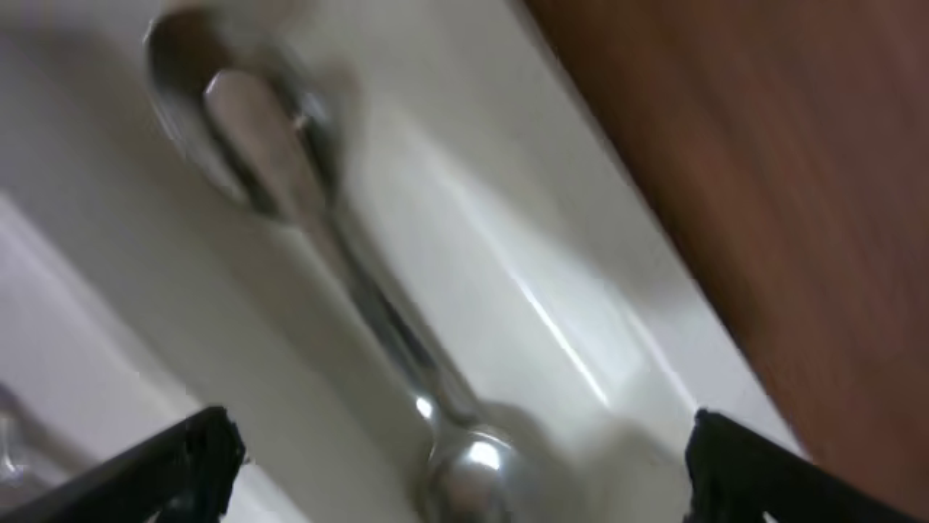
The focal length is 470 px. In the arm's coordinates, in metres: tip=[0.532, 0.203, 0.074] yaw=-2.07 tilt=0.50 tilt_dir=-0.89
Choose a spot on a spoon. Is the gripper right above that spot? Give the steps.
Spoon: pixel (276, 160)
Spot straight below the gripper: (420, 366)
Offset right in the picture ≈ -0.047 m
Offset up in the picture ≈ 0.068 m
Picture right, in the arm's axes = (cos(yaw), sin(yaw)) = (cos(-2.07), sin(-2.07)) = (-0.479, -0.878)
Picture up, in the arm's axes = (-sin(yaw), cos(yaw)) = (0.878, -0.479)
Move = offset right · picture right + offset up · picture up = -0.047 · (-0.479, -0.878) + 0.068 · (0.878, -0.479) = (0.082, 0.009) m
New position = tip + move = (0.532, 0.203) + (0.082, 0.009) = (0.614, 0.212) m
Length of the move = √(0.082² + 0.009²) = 0.082 m
Lined up (within 0.02 m)? 0.082 ≥ 0.02, so no
